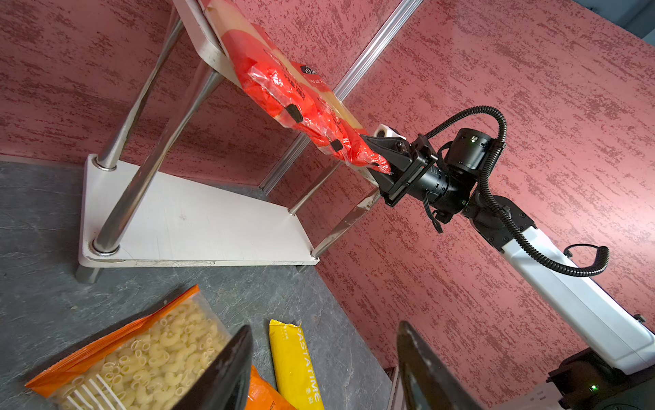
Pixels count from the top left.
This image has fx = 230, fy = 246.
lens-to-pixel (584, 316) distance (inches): 11
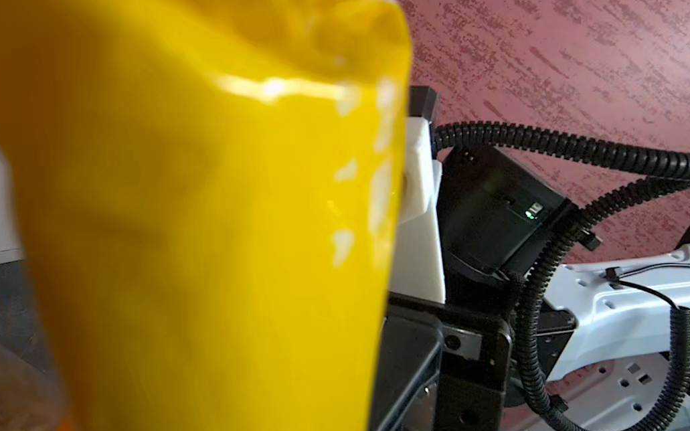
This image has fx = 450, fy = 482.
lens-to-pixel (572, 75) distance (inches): 28
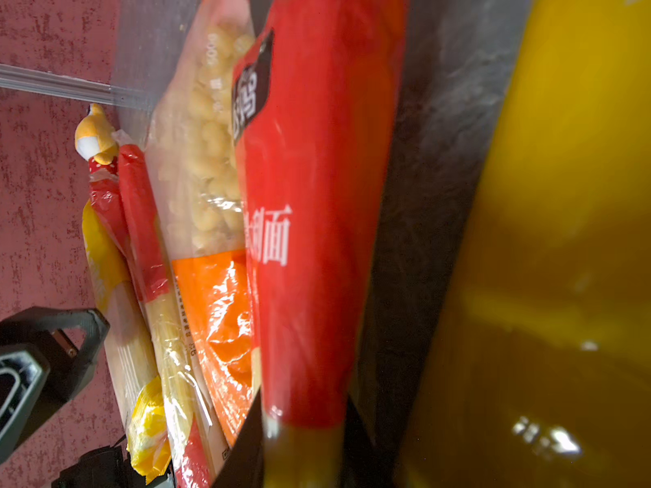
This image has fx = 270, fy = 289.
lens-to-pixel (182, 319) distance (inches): 7
